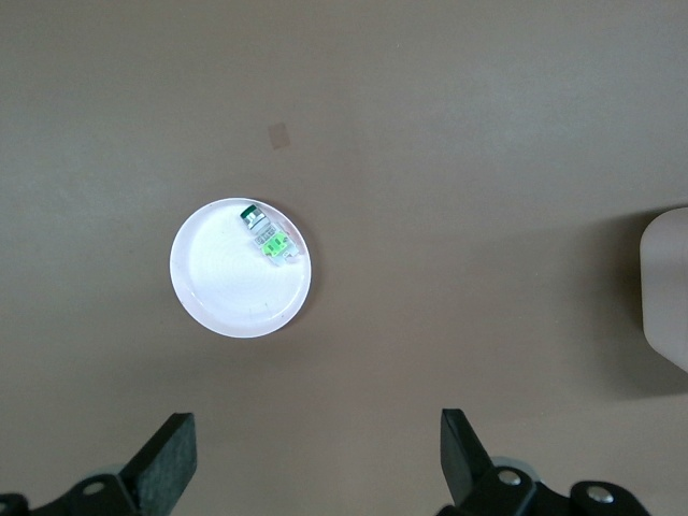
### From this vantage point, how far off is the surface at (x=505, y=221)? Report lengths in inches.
21.0 in

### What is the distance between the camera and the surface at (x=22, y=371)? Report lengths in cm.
59.2 cm

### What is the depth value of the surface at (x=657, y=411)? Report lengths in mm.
570 mm

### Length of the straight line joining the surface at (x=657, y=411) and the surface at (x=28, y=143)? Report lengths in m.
0.918 m

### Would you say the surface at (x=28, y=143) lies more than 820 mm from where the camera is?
no

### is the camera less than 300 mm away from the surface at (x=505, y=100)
no

